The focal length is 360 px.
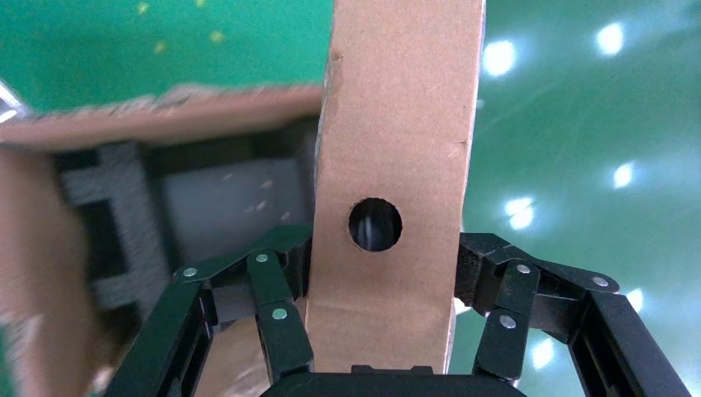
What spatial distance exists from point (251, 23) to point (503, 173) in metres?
0.516

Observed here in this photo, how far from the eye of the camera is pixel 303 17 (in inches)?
21.49

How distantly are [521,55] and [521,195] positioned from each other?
0.881 ft

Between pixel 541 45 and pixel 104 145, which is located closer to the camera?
pixel 104 145

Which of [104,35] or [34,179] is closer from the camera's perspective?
[34,179]

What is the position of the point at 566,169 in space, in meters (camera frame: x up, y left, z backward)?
(0.067, -0.442, -0.741)

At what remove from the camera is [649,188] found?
0.816 meters

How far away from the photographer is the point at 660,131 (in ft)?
2.651

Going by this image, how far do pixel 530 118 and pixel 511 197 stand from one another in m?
0.157

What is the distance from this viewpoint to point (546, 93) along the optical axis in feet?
2.317

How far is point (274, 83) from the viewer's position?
540 millimetres

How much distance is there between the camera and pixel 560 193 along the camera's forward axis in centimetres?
74.4

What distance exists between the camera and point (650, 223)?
0.829 metres

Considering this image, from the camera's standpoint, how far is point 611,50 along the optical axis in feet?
2.427

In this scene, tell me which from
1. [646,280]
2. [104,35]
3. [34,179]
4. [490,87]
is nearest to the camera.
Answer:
[34,179]

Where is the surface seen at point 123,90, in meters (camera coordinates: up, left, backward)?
(0.151, 0.310, -0.483)

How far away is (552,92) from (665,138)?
34.1cm

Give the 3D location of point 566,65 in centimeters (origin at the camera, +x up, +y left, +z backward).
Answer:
(27.2, -42.5, -71.1)

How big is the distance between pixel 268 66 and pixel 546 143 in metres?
0.550

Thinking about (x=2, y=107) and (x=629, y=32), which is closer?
(x=2, y=107)

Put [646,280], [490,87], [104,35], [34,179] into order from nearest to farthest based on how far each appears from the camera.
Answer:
[34,179] → [104,35] → [490,87] → [646,280]

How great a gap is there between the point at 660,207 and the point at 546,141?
0.375 m

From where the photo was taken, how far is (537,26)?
0.681m
